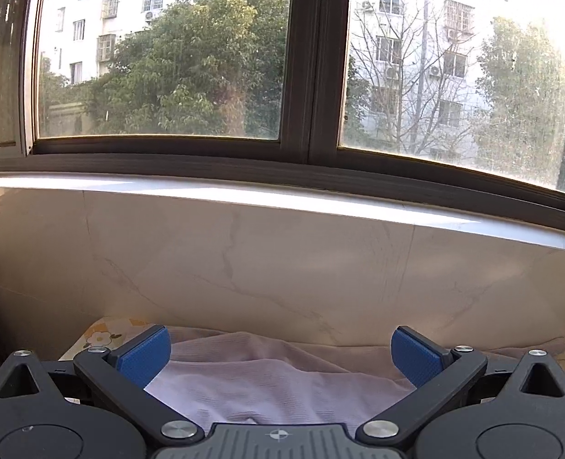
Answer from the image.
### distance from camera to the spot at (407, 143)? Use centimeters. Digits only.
53.4

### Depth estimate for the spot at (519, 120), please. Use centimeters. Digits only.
48.2

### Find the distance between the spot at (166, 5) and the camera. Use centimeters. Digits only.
48.7

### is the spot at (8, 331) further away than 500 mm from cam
Yes

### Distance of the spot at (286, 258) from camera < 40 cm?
No

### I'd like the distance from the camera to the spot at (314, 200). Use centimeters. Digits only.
49.7

